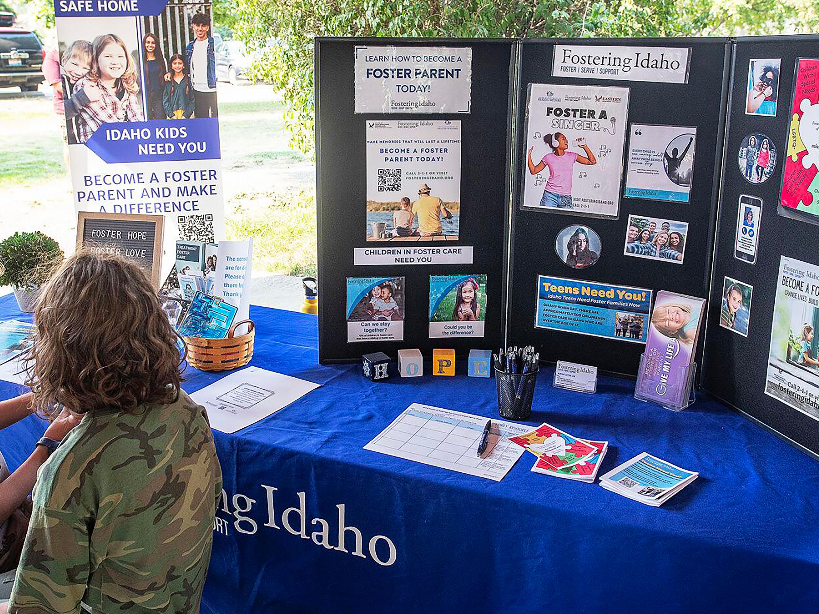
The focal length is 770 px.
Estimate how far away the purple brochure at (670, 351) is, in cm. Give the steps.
Edge pixels: (680, 294), (662, 405)
True size ≈ 31.0 cm
Size in the image = √((680 - 662)² + (405 - 294)²) = 112 px
Distance from the camera = focal length · true size / size in the image = 770 · 31.0 / 112 = 213.1 cm
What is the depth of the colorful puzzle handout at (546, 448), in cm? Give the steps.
Edge pixels: (510, 438), (590, 456)
True size ≈ 20.2 cm
Size in the image = √((590 - 510)² + (456 - 438)²) = 82 px
Distance from the camera = focal length · true size / size in the image = 770 · 20.2 / 82 = 189.7 cm
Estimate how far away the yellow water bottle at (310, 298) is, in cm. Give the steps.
Edge pixels: (309, 276), (309, 313)
True size ≈ 13.8 cm
Size in the image = 313 - 276 = 37 px
Distance from the camera = focal length · true size / size in the image = 770 · 13.8 / 37 = 287.2 cm
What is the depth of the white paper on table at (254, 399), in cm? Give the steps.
Edge pixels: (210, 427), (303, 379)
True size ≈ 29.5 cm
Size in the image = √((303 - 210)² + (427 - 379)²) = 105 px
Distance from the camera = focal length · true size / size in the image = 770 · 29.5 / 105 = 216.3 cm
